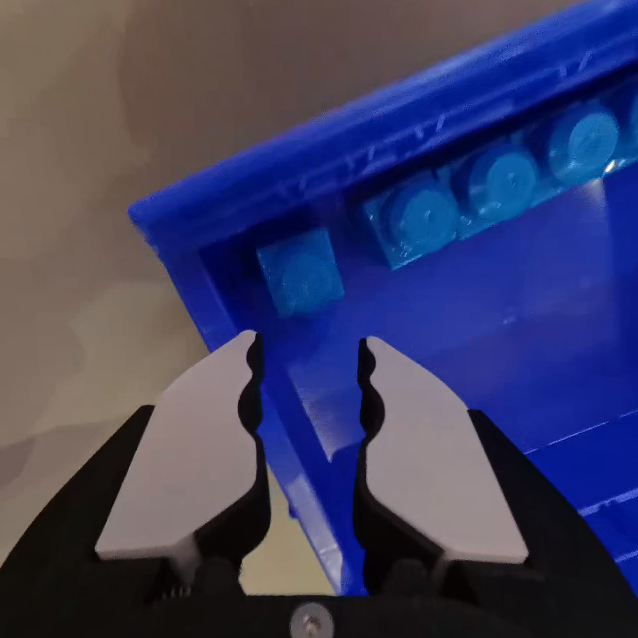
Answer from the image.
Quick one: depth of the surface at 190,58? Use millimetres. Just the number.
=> 188
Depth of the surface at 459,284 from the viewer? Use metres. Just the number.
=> 0.215
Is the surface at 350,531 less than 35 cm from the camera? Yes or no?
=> Yes
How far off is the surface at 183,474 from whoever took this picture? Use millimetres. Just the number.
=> 72
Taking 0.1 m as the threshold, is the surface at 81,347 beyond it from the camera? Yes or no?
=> Yes
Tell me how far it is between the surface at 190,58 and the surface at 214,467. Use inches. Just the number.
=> 7.4
